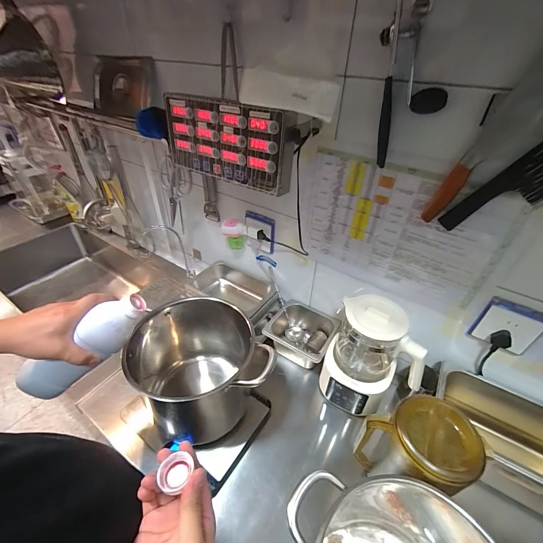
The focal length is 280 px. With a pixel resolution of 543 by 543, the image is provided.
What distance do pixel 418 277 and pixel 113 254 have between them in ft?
3.979

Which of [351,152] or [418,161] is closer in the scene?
[418,161]

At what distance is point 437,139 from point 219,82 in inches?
17.29

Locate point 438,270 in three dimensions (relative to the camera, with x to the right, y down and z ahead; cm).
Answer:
(32.2, -0.1, 55.0)

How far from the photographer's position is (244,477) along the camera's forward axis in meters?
0.571

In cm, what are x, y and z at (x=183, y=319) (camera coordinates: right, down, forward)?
(-24.5, 13.2, 79.2)

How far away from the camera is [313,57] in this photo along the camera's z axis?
1.318 feet

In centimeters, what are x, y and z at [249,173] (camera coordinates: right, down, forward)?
(-4.0, -18.1, 52.7)

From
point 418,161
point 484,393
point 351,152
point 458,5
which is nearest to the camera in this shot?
point 458,5

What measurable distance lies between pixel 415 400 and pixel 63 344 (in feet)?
1.817

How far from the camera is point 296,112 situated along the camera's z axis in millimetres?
430

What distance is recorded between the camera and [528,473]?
1.572 ft

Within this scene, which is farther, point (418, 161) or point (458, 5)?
point (418, 161)

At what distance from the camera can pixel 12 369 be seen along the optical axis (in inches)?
52.41

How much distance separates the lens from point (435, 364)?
65.8 centimetres

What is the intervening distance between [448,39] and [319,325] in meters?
0.645

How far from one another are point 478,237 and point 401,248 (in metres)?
0.127

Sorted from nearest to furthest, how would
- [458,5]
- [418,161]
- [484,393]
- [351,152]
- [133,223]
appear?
[458,5] < [418,161] < [351,152] < [484,393] < [133,223]

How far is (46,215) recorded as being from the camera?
111.5 cm

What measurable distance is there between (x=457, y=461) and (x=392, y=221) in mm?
399

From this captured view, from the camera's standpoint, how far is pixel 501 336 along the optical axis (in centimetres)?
52.3

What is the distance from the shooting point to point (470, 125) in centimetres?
40.4

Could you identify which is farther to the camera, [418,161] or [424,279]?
[424,279]
